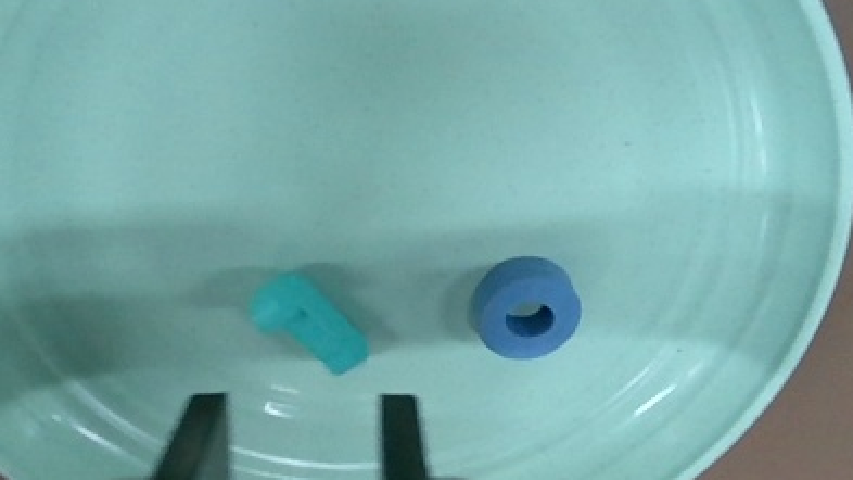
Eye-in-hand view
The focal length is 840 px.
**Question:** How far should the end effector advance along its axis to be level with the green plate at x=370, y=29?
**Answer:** 0.014 metres along the approach axis.

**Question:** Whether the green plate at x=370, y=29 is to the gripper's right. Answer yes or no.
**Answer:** yes

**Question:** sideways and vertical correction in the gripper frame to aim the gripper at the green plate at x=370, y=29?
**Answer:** Move 0.014 metres right and 0.081 metres up.

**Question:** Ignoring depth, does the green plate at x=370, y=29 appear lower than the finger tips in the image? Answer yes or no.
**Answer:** No.

